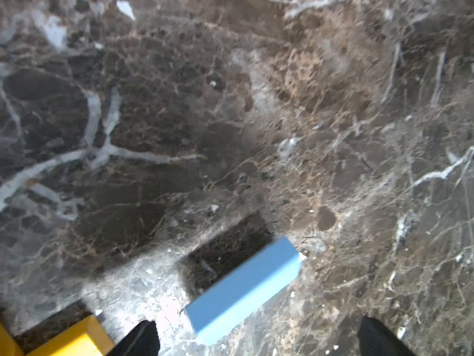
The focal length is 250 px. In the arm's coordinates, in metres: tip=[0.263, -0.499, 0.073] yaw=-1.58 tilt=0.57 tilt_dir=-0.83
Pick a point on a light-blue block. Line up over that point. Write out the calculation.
Light-blue block: pixel (244, 289)
Spot straight below the gripper: (236, 302)
Offset right in the image ≈ 0.005 m
Offset up in the image ≈ 0.005 m
Image right, in the arm's axes = (cos(yaw), sin(yaw)) = (cos(-1.58), sin(-1.58)) = (-0.009, -1.000)
Image up, in the arm's axes = (-sin(yaw), cos(yaw)) = (1.000, -0.009)
Move = offset right × image right + offset up × image up = 0.005 × (-0.009, -1.000) + 0.005 × (1.000, -0.009) = (0.005, -0.005) m
New position = tip + move = (0.263, -0.499) + (0.005, -0.005) = (0.268, -0.504) m
Length of the move = √(0.005² + (-0.005)²) = 0.007 m
Lined up already (within 0.02 m)? 0.007 < 0.02, so yes
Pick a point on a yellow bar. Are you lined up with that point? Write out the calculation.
Yellow bar: pixel (60, 353)
Spot straight below the gripper: (236, 302)
Offset right in the image ≈ -0.069 m
Offset up in the image ≈ -0.011 m
Image right, in the arm's axes = (cos(yaw), sin(yaw)) = (cos(-1.58), sin(-1.58)) = (-0.009, -1.000)
Image up, in the arm's axes = (-sin(yaw), cos(yaw)) = (1.000, -0.009)
Move = offset right × image right + offset up × image up = -0.069 × (-0.009, -1.000) + (-0.011) × (1.000, -0.009) = (-0.010, 0.069) m
New position = tip + move = (0.263, -0.499) + (-0.010, 0.069) = (0.253, -0.430) m
Length of the move = √((-0.010)² + 0.069²) = 0.070 m
Lined up (within 0.02 m)? 0.070 ≥ 0.02, so no
